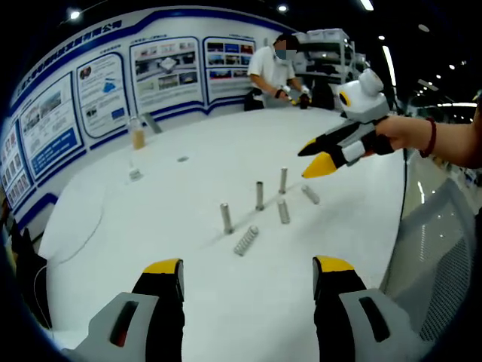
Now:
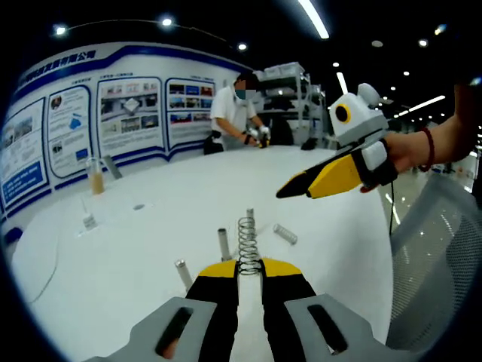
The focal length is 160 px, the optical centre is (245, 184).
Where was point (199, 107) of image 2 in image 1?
[240, 64]
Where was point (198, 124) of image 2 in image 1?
[238, 80]
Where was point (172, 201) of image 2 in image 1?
[214, 155]
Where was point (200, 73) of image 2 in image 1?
[239, 32]
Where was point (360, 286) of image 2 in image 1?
[361, 255]
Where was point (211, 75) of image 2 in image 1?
[251, 33]
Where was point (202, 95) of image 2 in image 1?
[242, 52]
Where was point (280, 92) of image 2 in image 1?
[324, 55]
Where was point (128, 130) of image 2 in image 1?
[166, 86]
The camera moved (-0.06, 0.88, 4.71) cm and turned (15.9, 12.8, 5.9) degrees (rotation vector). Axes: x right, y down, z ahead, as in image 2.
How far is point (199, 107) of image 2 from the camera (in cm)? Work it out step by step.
Same point in image 1: (240, 64)
Lens distortion: too large to triangulate
Depth by eye ~ 236.4 cm
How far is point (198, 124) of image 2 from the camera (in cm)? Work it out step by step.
Same point in image 1: (238, 80)
Lens distortion: too large to triangulate
Depth by eye ~ 243.0 cm
